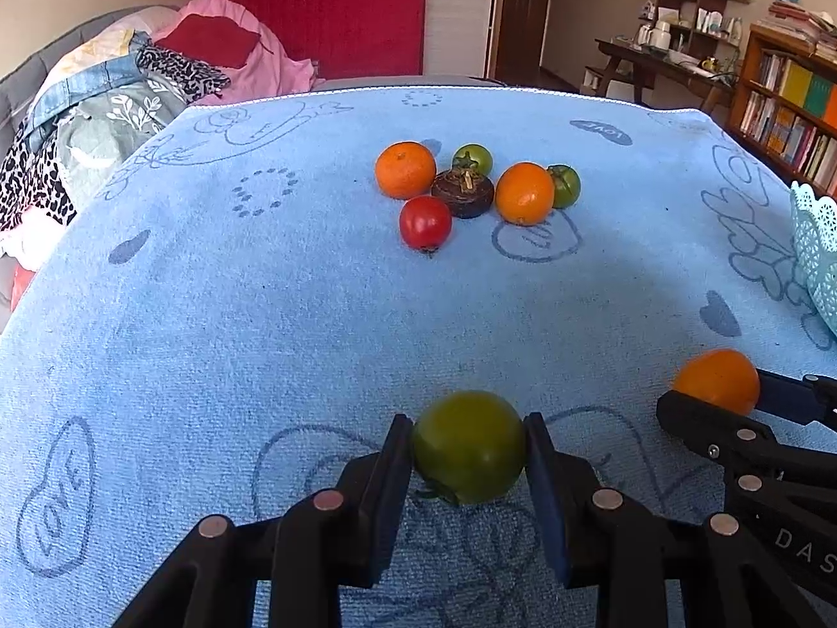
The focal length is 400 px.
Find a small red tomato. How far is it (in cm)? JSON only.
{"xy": [427, 219], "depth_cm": 20.2}
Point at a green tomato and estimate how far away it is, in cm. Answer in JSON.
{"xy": [470, 440], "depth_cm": 10.5}
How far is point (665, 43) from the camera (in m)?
1.69
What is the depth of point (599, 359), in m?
0.18
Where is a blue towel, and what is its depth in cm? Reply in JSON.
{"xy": [231, 330], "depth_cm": 16.2}
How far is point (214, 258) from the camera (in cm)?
19.3
